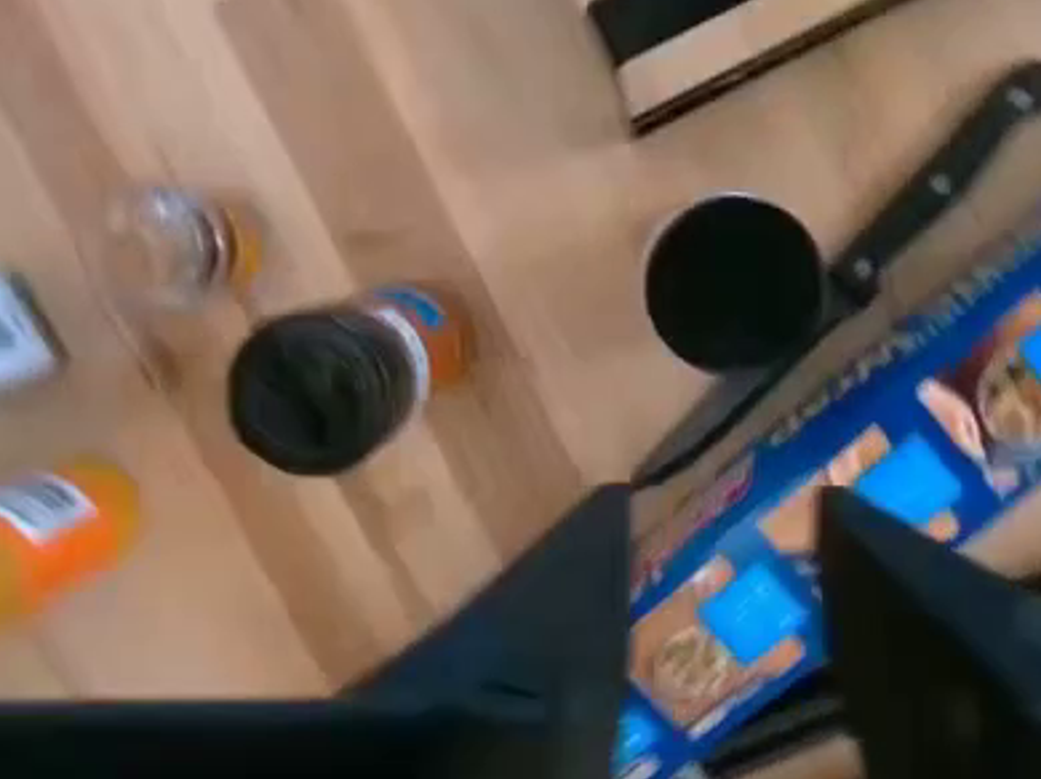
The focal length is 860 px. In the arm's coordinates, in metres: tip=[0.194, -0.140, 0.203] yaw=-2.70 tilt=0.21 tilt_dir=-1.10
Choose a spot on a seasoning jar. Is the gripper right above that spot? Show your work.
Seasoning jar: at (342, 366)
Where the gripper would land: (679, 335)
Offset right in the image ~ -0.089 m
Offset up in the image ~ 0.003 m
Image right, in the arm's axes = (cos(yaw), sin(yaw)) = (cos(-2.70), sin(-2.70)) = (-0.904, -0.427)
Image up, in the arm's axes = (-sin(yaw), cos(yaw)) = (0.427, -0.904)
Move = offset right * image right + offset up * image up = -0.089 * (-0.904, -0.427) + 0.003 * (0.427, -0.904) = (0.082, 0.035) m
New position = tip + move = (0.194, -0.140) + (0.082, 0.035) = (0.276, -0.105) m
Length of the move = sqrt(0.082**2 + 0.035**2) = 0.089 m
Lined up (within 0.02 m)? 0.089 >= 0.02, so no
